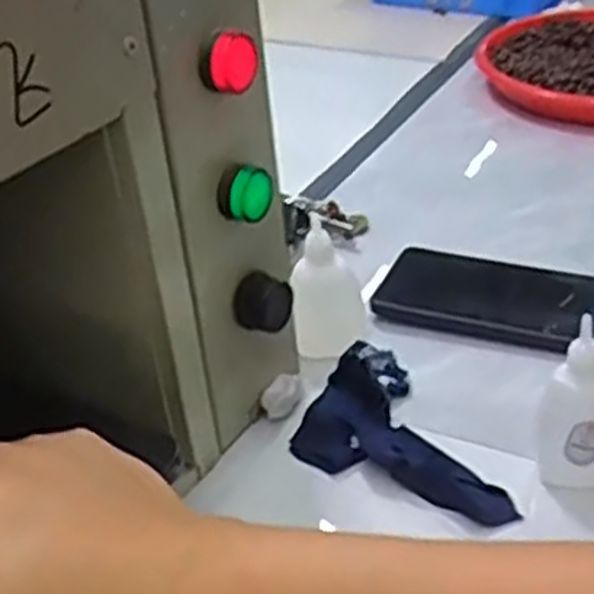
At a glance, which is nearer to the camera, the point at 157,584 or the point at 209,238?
the point at 157,584

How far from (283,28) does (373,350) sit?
955mm

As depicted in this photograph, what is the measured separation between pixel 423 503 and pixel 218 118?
8.54 inches

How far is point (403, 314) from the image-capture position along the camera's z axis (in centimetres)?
59.6

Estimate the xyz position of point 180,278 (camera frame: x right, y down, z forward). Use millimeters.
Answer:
(-55, -9, 448)

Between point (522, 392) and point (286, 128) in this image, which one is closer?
point (522, 392)

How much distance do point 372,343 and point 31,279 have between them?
0.695 ft

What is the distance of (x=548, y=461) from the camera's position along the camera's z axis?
1.523 feet

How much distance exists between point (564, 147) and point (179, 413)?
48.2 centimetres

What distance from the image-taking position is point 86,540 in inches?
11.75

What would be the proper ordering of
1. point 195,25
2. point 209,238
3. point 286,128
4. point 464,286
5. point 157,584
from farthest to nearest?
point 286,128
point 464,286
point 209,238
point 195,25
point 157,584

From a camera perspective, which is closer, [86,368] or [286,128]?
[86,368]

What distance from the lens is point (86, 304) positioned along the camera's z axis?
0.452 m

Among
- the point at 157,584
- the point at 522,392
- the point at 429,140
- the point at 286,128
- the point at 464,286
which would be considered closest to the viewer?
the point at 157,584

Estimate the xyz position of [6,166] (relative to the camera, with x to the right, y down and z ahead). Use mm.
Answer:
(-103, -47, 339)

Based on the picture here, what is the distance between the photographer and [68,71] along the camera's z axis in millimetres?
357

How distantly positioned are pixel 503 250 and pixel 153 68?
372 mm

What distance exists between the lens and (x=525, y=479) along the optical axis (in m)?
0.473

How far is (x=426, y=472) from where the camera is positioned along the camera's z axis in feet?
1.562

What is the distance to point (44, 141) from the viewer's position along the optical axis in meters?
0.354

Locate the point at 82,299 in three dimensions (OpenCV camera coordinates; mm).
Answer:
(-102, 1, 451)

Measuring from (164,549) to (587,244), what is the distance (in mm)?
461

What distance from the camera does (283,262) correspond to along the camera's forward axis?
0.498 metres
